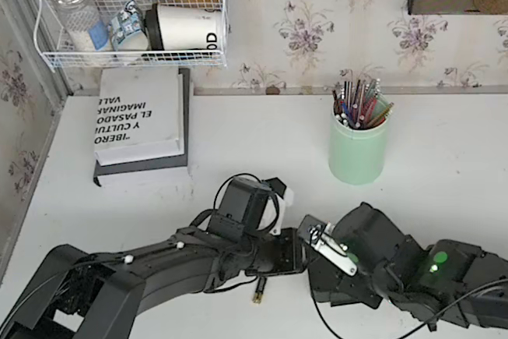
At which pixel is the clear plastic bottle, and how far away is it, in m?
(75, 7), 0.874 m
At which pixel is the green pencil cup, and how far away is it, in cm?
(359, 155), 106.5 cm
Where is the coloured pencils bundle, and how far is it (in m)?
(358, 104), 1.016 m
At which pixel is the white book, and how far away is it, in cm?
(140, 115), 107.4 cm
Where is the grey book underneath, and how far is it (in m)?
(153, 164), 1.083 m
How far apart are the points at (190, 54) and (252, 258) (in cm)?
37.5
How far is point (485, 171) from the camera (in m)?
1.093
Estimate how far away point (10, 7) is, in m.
1.059
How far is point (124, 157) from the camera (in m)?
1.058
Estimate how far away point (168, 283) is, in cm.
57.8
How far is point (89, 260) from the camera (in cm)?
52.0
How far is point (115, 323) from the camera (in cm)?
47.3
